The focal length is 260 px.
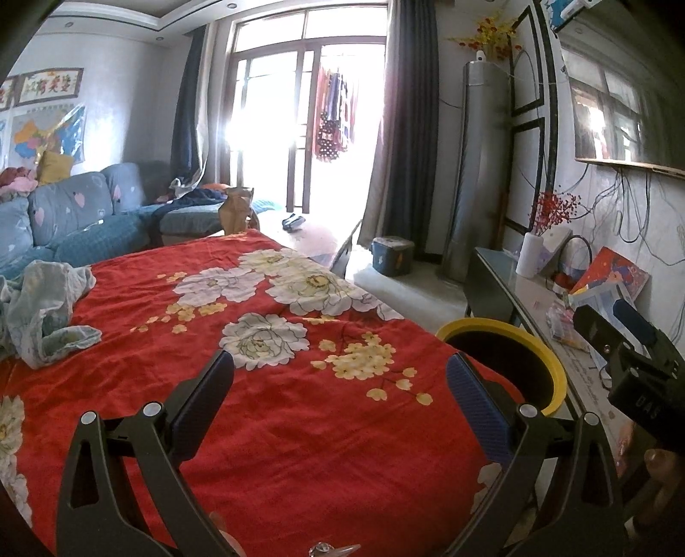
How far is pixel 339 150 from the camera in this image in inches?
110.20

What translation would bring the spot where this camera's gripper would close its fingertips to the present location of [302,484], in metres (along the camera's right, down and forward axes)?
(-0.027, 0.113, 0.017)

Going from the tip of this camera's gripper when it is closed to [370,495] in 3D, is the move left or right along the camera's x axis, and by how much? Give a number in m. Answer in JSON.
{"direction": "right", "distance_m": 0.022}

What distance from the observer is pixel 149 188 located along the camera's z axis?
2.191 meters

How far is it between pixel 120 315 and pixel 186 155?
2552mm

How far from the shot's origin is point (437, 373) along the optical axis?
26.5 cm

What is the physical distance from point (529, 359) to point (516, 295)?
0.473 metres

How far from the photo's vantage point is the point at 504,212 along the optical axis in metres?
1.699

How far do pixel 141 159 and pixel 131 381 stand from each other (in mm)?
3308

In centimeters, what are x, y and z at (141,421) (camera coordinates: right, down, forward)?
(-5.9, 4.2, 5.3)

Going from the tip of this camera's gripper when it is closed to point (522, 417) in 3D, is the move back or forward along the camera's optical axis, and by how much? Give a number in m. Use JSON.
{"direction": "back", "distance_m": 0.072}

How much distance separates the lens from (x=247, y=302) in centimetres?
37.7

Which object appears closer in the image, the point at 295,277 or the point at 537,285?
the point at 295,277

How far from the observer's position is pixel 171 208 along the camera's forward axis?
71.10 inches

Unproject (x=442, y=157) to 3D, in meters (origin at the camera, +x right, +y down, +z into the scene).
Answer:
(0.824, -1.006, 1.856)

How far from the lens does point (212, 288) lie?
0.409 meters

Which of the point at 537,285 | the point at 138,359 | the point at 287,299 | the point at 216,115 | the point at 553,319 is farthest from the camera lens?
the point at 216,115

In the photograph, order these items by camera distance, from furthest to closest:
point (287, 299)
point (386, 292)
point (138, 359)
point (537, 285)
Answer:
point (386, 292) > point (537, 285) > point (287, 299) > point (138, 359)

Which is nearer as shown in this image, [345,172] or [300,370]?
[300,370]

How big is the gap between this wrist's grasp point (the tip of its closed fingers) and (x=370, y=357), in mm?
174

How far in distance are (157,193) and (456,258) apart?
303.0cm

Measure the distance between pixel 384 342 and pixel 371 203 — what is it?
194.4 cm

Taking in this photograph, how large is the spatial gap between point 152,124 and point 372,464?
3.724 meters

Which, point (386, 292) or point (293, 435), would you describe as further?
point (386, 292)

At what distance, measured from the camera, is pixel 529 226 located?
1.337 m

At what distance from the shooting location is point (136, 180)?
203.3 cm

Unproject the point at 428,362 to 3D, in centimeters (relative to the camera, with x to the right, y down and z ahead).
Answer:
(10.1, 9.4, 28.2)
